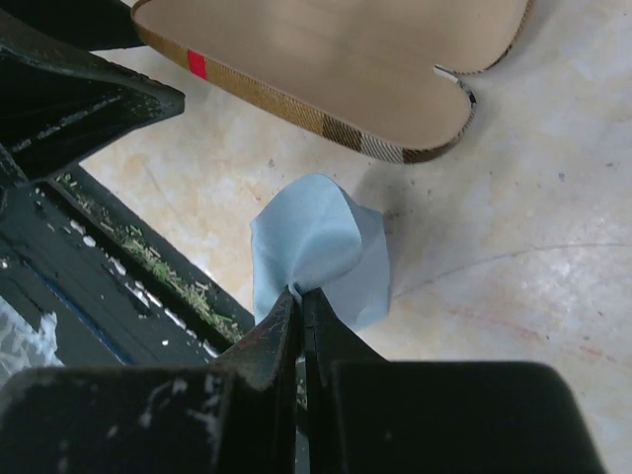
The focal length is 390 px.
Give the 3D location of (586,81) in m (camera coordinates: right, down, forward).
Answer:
(0.107, -0.063, 0.151)

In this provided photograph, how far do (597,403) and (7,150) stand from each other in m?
0.270

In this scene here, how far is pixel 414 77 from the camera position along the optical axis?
176 millimetres

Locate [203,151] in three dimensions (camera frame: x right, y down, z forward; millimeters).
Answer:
(-67, -53, 230)

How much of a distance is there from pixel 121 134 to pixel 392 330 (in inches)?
6.58

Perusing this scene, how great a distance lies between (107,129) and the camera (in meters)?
0.180

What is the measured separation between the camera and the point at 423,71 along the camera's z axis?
174 mm

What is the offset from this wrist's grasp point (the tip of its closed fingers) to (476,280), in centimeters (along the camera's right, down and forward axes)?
(7.9, -0.1, 3.3)

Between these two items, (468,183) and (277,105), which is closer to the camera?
(277,105)

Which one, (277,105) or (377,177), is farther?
(377,177)

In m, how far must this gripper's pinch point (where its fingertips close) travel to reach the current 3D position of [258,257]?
0.023

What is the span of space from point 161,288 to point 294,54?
18.4cm

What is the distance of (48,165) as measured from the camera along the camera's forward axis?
0.554ft

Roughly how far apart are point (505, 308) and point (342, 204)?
9.6cm

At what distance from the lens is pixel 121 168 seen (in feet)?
0.852

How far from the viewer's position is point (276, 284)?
0.486 feet

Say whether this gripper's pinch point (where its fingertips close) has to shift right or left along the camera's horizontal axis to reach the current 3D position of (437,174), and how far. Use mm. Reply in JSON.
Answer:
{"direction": "right", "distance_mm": 61}

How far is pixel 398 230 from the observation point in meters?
0.192

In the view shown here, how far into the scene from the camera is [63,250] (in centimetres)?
29.7

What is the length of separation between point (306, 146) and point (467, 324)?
4.75 inches

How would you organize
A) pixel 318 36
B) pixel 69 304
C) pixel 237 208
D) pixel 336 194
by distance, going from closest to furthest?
1. pixel 336 194
2. pixel 318 36
3. pixel 237 208
4. pixel 69 304

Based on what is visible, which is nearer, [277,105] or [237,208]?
[277,105]

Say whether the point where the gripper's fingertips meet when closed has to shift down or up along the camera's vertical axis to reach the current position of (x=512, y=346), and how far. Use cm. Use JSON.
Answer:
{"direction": "down", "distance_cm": 3.0}

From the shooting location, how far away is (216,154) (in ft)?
0.744

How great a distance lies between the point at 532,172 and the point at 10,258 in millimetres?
383

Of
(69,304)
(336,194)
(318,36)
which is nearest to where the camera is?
(336,194)

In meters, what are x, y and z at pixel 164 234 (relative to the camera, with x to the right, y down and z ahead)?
(-0.100, -0.004, 0.255)
